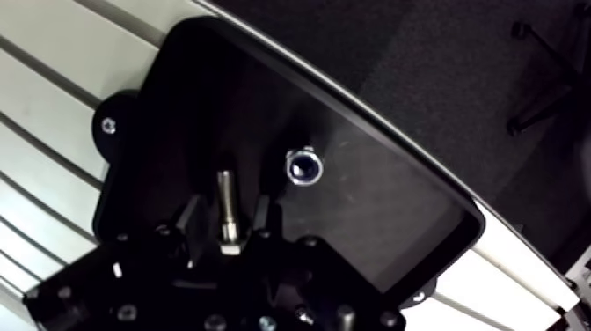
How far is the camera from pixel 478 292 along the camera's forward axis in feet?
0.75

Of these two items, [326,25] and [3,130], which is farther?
[326,25]

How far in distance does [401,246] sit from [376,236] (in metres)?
0.02

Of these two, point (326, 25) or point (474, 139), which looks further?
point (474, 139)

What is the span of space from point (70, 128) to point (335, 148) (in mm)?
154

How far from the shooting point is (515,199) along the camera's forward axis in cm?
129.5

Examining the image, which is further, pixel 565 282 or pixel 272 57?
pixel 565 282

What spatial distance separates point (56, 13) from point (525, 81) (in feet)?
4.60

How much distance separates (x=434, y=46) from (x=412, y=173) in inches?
40.75

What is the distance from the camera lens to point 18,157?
0.579ft

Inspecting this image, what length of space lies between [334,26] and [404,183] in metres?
0.96

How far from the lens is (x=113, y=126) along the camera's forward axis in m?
0.16

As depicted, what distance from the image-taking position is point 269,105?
0.16 metres

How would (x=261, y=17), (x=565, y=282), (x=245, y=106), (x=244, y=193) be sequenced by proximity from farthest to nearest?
1. (x=261, y=17)
2. (x=565, y=282)
3. (x=244, y=193)
4. (x=245, y=106)

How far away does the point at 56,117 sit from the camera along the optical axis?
0.16m

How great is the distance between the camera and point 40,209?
0.649 feet

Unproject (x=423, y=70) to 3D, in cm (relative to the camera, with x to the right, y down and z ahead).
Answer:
(45.2, -35.7, 106.0)

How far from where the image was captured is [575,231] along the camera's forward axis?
1.39m

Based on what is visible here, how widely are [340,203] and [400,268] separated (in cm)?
6.8

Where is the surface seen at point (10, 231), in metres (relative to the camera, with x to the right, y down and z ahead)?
(-0.240, 0.049, 0.211)

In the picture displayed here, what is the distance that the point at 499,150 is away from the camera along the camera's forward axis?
46.74 inches

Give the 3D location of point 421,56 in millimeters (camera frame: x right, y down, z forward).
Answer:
(440, -400, 1037)

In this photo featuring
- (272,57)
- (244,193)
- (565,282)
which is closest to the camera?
(272,57)
